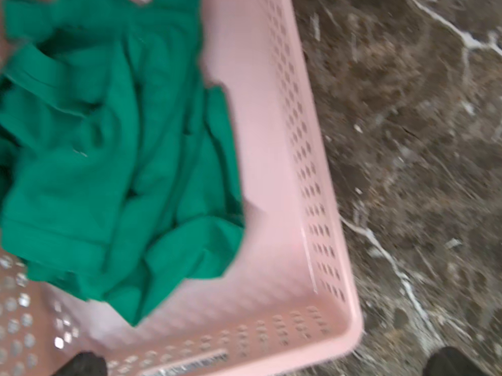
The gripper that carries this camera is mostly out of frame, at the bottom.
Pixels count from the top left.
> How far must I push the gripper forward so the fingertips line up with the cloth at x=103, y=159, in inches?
6.7 inches
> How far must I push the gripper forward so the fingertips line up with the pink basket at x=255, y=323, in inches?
5.6 inches
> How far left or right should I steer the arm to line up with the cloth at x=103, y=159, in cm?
12.4 centimeters to the left
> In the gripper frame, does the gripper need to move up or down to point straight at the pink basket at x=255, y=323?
Down
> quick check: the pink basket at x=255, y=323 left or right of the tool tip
Left
